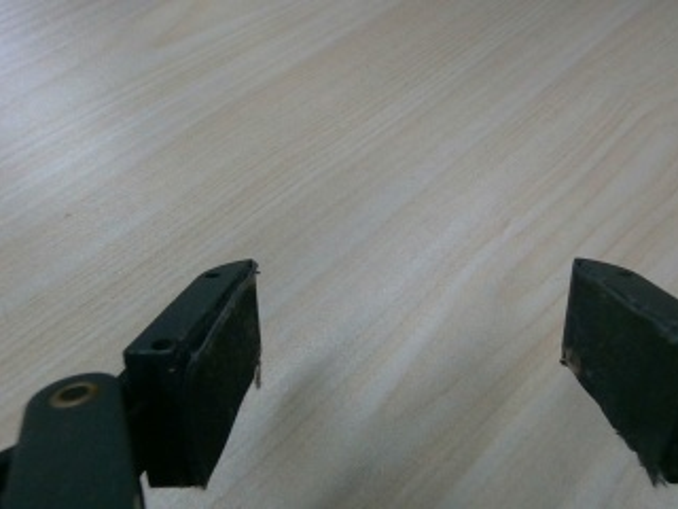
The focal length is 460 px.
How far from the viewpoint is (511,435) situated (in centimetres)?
11.3

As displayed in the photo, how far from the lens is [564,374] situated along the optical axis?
0.392 feet

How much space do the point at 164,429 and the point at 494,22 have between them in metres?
0.21

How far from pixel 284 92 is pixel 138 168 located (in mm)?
62

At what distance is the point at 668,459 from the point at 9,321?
164 millimetres

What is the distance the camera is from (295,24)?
20.8 centimetres

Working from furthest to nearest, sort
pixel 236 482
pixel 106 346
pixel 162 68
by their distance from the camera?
1. pixel 162 68
2. pixel 106 346
3. pixel 236 482

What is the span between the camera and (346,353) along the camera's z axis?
128 mm

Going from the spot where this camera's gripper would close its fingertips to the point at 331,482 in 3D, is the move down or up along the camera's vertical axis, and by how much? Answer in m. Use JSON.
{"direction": "down", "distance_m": 0.048}

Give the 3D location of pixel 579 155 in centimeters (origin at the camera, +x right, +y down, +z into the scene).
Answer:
(8.7, -3.5, 15.8)

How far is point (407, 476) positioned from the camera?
11.1 centimetres

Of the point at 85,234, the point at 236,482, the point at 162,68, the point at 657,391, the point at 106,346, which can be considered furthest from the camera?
the point at 162,68

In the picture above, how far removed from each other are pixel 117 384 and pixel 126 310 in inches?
3.08

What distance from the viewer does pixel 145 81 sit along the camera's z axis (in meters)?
0.19

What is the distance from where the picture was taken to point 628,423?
0.07 meters

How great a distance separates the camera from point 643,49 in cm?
18.6

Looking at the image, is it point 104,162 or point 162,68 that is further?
point 162,68

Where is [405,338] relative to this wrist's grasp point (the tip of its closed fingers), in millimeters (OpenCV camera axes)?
(0, 16, 16)

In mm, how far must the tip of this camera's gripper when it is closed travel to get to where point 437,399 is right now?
32

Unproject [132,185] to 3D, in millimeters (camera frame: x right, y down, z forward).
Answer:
(-71, -24, 165)

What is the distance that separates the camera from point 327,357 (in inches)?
5.03

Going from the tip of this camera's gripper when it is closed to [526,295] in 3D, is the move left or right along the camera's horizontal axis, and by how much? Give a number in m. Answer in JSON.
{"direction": "right", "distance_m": 0.037}

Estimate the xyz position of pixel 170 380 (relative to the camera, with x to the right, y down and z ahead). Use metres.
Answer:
(-0.024, 0.018, 0.067)

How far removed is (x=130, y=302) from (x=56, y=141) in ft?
0.26

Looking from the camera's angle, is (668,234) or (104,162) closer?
(668,234)

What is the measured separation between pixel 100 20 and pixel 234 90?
8.4 centimetres

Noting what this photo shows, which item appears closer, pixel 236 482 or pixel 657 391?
pixel 657 391
